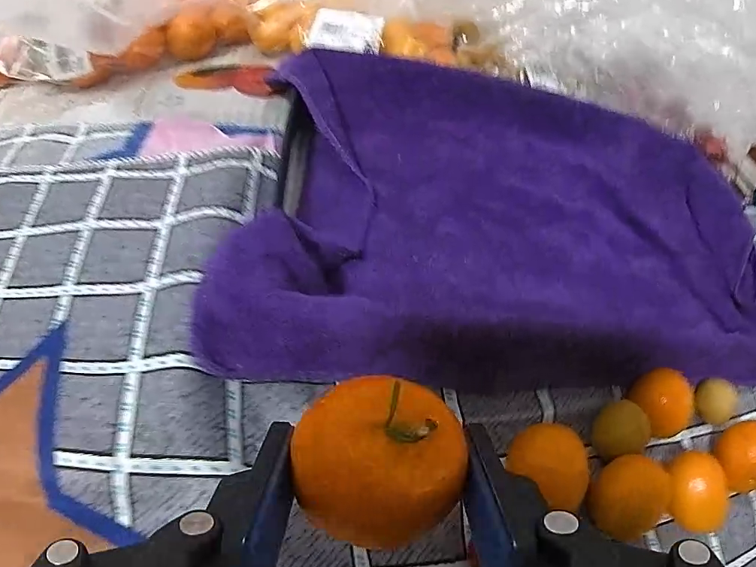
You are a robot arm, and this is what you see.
Question: To approach the orange star from the side away from the largest orange near <378, 452>, do I come in from the left or right, in the camera view?
Answer: left

Question: Viewed in portrait after an anticlockwise quarter-turn, does the orange star lie toward the bottom or top?
Answer: bottom

